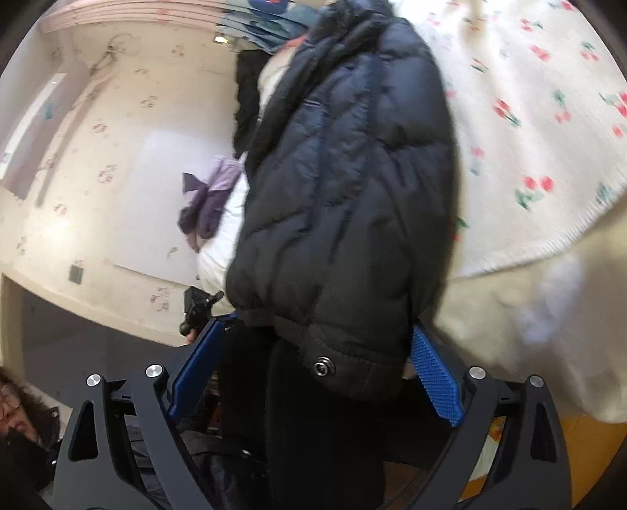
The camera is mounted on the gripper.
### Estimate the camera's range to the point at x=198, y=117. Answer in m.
From the lens, the point at x=198, y=117 is about 1.174 metres away.

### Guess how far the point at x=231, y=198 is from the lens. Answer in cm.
From the lens, the point at x=231, y=198 is about 81.7 centimetres away.

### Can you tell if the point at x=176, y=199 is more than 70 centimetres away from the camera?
Yes

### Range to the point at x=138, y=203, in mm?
In this image, the depth of the point at x=138, y=203 is roughly 970 millimetres.

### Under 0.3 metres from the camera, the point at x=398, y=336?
Yes

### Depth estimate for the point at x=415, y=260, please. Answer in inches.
The estimated depth of the point at x=415, y=260 from the camera is 4.3 inches.

